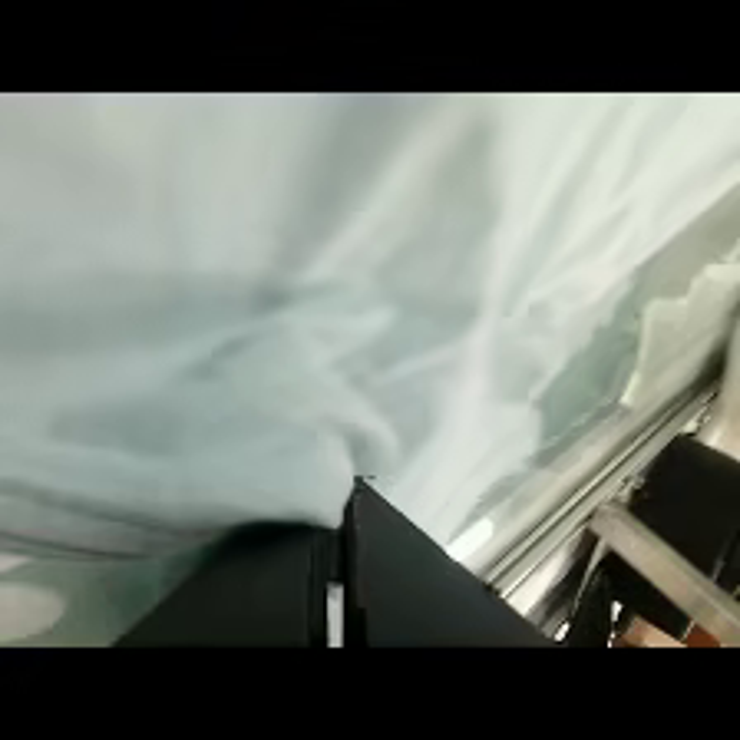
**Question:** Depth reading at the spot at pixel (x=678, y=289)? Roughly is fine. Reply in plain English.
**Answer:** Looking through the camera, the spot at pixel (x=678, y=289) is about 18 in away.

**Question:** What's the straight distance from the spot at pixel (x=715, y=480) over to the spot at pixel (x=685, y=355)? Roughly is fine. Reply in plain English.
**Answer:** From the spot at pixel (x=715, y=480) to the spot at pixel (x=685, y=355) it is 4 in.

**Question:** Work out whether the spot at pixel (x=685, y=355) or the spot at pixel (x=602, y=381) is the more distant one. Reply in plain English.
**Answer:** Depth comparison of the spot at pixel (x=685, y=355) and the spot at pixel (x=602, y=381): the farther is the spot at pixel (x=685, y=355).

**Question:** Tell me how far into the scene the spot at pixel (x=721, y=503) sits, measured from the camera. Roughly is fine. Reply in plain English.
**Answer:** The spot at pixel (x=721, y=503) has a depth from the camera of 22 in.

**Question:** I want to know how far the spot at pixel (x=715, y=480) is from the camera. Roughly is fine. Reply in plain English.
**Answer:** Looking through the camera, the spot at pixel (x=715, y=480) is about 22 in away.

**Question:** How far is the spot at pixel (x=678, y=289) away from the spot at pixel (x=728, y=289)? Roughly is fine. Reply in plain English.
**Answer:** Straight-line distance, the spot at pixel (x=678, y=289) to the spot at pixel (x=728, y=289): 5 in.

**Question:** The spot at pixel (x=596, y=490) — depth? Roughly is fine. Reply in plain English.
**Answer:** In camera coordinates, the spot at pixel (x=596, y=490) has a depth of 21 in.

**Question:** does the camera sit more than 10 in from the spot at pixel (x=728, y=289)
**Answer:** yes

